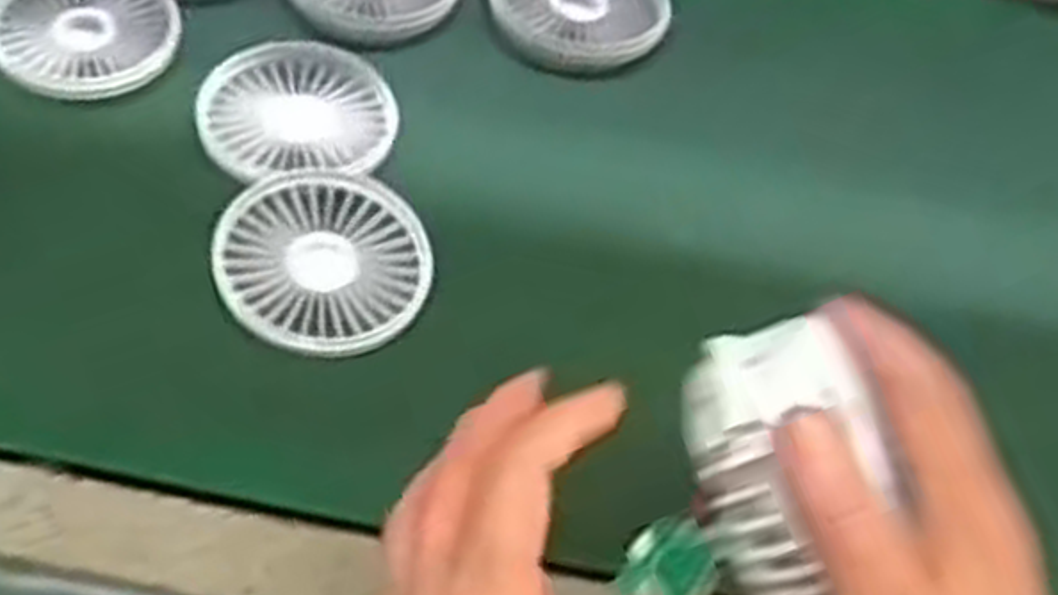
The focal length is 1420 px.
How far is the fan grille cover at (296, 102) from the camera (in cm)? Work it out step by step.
Edge pixels: (194, 111), (399, 111)
Real span ≈ 9.2 cm
Span in pixels = 399 − 194 = 205 px
Distance = focal length × real span ÷ span in pixels = 1420 × 9.2 ÷ 205 = 63.7 cm
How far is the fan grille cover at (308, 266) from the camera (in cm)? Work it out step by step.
Edge pixels: (210, 266), (435, 266)
Real span ≈ 9.3 cm
Span in pixels = 435 − 210 = 225 px
Distance = focal length × real span ÷ span in pixels = 1420 × 9.3 ÷ 225 = 58.7 cm
